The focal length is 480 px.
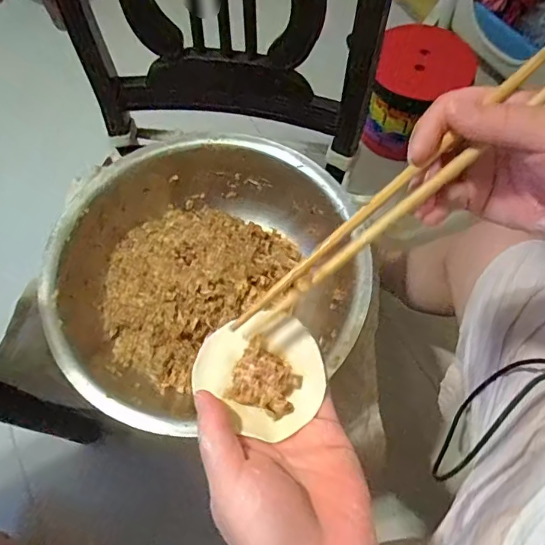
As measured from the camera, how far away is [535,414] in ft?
1.454

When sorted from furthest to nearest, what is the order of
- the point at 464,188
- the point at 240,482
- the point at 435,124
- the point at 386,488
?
the point at 386,488, the point at 464,188, the point at 435,124, the point at 240,482

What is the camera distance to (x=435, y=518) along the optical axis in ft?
2.918

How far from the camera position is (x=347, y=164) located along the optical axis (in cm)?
66.7

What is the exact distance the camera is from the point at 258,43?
1.985ft

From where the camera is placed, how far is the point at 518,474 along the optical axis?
0.368 metres

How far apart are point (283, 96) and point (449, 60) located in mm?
657

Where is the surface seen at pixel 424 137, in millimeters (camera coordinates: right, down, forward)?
(84, -75, 265)

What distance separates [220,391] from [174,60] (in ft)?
1.655

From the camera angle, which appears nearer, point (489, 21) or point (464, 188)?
point (464, 188)

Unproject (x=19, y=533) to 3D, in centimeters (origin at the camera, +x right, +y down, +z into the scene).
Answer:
(-44.4, 45.9, 83.9)

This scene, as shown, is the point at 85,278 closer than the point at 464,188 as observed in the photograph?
No

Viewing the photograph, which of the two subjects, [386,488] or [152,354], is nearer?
[152,354]

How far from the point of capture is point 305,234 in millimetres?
599

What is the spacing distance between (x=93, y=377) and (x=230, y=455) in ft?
0.871

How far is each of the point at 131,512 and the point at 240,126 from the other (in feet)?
2.126

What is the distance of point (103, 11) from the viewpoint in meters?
0.589

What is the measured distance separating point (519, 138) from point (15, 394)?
0.604 metres

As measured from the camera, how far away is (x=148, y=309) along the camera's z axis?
0.535 m

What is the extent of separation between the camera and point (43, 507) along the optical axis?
86.2 cm

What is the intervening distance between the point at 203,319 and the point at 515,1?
1.161 metres

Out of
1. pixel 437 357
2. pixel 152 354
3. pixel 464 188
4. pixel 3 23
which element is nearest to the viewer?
pixel 464 188

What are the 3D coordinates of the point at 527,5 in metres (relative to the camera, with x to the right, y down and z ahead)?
(0.618, -0.648, 1.159)
